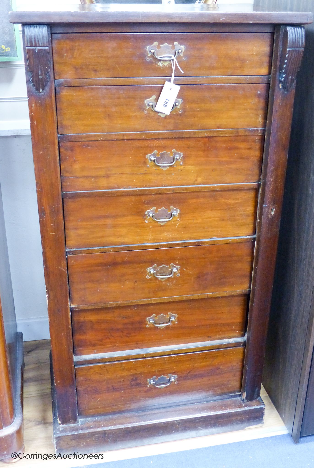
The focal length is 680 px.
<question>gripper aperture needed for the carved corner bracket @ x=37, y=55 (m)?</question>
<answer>0.05</answer>
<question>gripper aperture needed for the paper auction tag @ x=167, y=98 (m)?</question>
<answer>0.03</answer>
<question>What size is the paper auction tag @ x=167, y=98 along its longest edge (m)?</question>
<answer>0.07</answer>
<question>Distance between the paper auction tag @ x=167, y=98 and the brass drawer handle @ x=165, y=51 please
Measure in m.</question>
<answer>0.10</answer>
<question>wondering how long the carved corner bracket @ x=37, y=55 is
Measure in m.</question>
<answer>0.14</answer>
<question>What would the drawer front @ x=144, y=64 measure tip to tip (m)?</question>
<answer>0.46</answer>
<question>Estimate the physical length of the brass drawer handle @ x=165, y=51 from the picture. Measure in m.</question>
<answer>0.08</answer>
